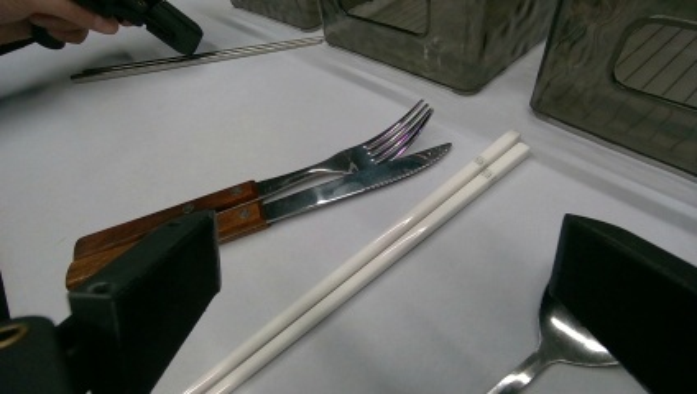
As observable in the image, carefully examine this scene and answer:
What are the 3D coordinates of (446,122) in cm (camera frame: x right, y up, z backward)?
(5.9, 4.5, -21.4)

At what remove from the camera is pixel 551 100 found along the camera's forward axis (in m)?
0.191

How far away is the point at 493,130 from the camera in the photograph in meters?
0.203

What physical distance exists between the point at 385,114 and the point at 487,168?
2.98 inches

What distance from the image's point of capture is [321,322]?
146 millimetres

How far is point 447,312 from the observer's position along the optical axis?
0.140 m

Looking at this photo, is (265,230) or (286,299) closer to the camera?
(286,299)

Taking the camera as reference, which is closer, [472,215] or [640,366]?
[640,366]

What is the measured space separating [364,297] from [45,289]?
0.165 metres

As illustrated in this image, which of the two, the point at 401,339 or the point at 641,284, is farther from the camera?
the point at 401,339

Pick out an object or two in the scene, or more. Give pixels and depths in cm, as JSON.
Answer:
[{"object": "metal spoon", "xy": [558, 340], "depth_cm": 12.5}, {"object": "wooden-handled fork", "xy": [347, 163], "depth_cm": 19.9}]

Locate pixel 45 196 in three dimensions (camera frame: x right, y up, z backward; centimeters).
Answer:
(-20.0, 0.1, -23.4)

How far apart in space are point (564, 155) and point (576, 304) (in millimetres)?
124

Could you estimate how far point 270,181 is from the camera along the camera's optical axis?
199mm

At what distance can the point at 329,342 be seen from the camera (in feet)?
0.458

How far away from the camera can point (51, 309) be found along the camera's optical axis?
6.77 inches

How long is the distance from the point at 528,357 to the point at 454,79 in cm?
16.5

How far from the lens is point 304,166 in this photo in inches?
8.24
